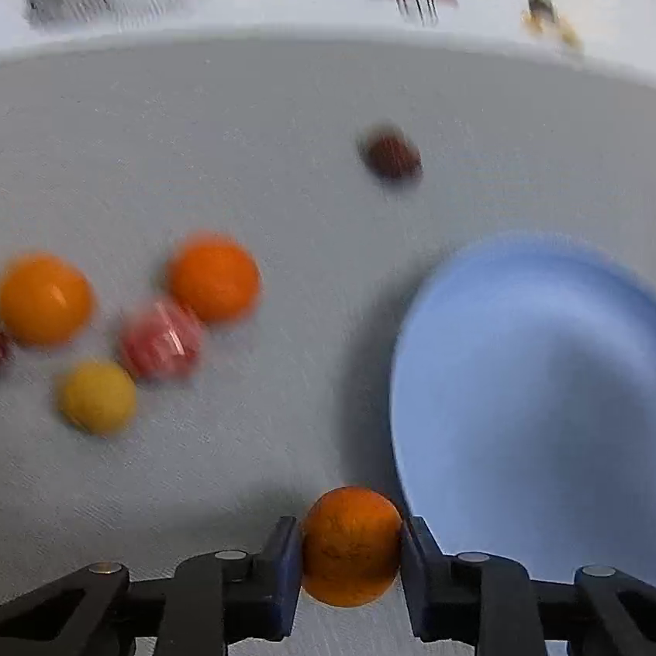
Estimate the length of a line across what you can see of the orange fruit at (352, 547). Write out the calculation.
True size: about 3.2 cm
Endpoints: (352, 487), (352, 606)
Size in the image = 606 - 487 = 119 px
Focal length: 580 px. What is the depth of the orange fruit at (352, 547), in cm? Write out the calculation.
Depth = focal length * true size / size in the image = 580 * 3.2 / 119 = 15.6 cm
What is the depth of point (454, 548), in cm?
21.7
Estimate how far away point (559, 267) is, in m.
0.28
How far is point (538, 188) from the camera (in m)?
0.32
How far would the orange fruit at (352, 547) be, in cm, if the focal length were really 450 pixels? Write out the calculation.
Depth = focal length * true size / size in the image = 450 * 3.2 / 119 = 12.1 cm
